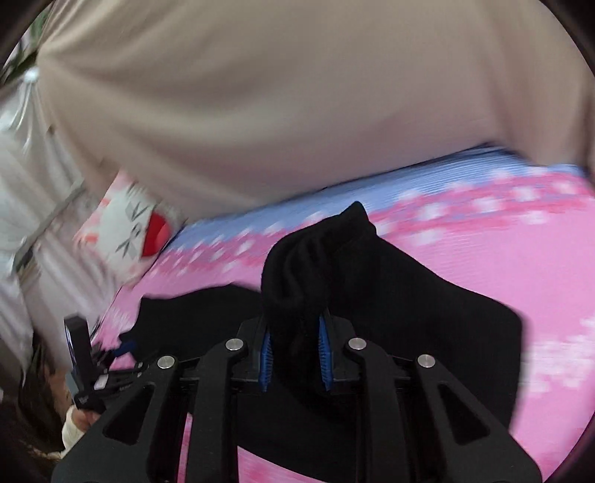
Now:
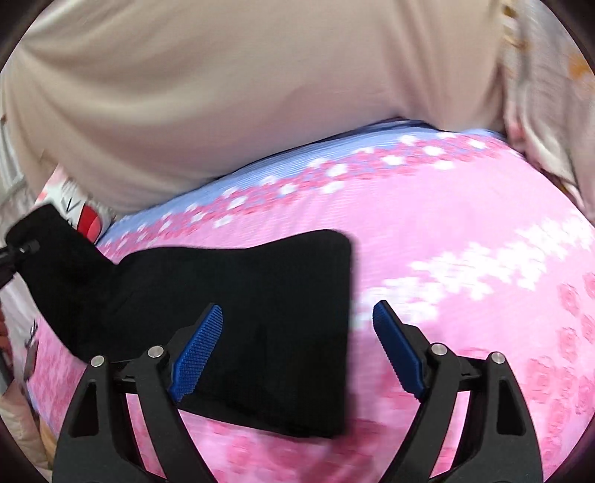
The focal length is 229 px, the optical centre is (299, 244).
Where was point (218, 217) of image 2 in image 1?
hidden
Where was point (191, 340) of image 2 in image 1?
on the gripper
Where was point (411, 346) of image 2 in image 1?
on the gripper
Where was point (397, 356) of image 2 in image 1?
on the gripper
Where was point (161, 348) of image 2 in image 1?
on the gripper
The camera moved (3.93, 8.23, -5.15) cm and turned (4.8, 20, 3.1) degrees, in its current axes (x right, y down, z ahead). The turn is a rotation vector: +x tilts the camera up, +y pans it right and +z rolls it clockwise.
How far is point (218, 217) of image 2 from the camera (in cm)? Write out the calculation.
Same point in image 1: hidden, so can't triangulate
Depth by eye ~ 39.0 cm
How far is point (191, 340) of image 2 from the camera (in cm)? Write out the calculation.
Same point in image 1: it moves with the camera, so can't triangulate
Depth by eye ~ 8.2 cm
